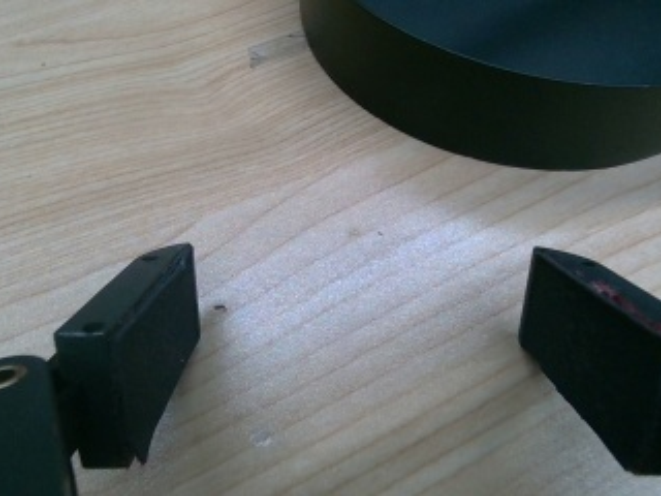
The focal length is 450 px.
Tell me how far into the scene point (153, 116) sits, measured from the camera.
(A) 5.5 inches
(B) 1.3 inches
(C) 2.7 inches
(A) 5.5 inches

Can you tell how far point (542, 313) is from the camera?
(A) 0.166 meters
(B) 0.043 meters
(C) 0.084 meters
(C) 0.084 meters

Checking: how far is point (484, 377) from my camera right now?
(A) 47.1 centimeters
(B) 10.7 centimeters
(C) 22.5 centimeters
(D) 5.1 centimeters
(B) 10.7 centimeters

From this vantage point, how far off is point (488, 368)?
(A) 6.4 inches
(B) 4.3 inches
(B) 4.3 inches

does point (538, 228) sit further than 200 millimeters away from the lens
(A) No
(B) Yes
(A) No

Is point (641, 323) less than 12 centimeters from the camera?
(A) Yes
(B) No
(A) Yes

